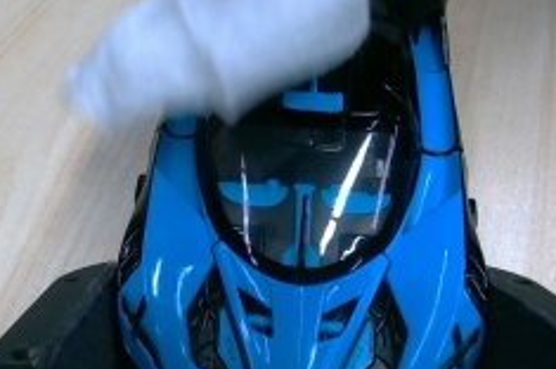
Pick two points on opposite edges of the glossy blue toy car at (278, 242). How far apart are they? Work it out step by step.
Real size ≈ 5.7 cm
Endpoints: (119, 264), (473, 216)
Size in the image = sqrt((473 - 119)^2 + (264 - 216)^2) = 357 px
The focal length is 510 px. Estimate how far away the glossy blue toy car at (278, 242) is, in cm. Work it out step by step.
Depth = focal length * real size / size in the image = 510 * 5.7 / 357 = 8.1 cm
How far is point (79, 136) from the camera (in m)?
0.14
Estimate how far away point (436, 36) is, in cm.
9.5
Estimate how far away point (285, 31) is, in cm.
7.5
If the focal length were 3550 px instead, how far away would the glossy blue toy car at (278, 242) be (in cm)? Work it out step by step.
Depth = focal length * real size / size in the image = 3550 * 5.7 / 357 = 56.7 cm
